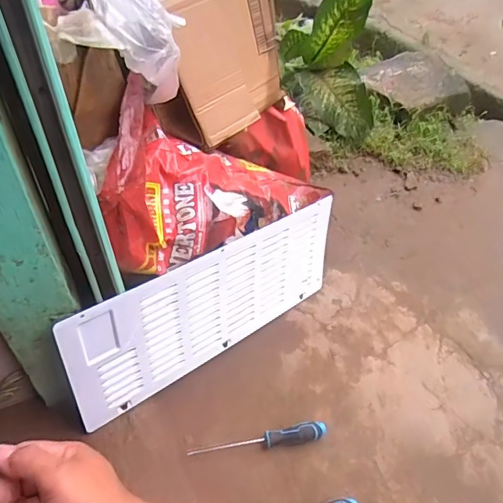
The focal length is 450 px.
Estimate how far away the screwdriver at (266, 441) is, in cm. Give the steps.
Opposite edges: (186, 455), (325, 424)
Actual size parallel to the image plane: about 25.6 cm
Size in pixels = sqrt((325 - 186)^2 + (455 - 424)^2) = 142 px
Depth = focal length * actual size / size in pixels = 450 * 25.6 / 142 = 81.1 cm
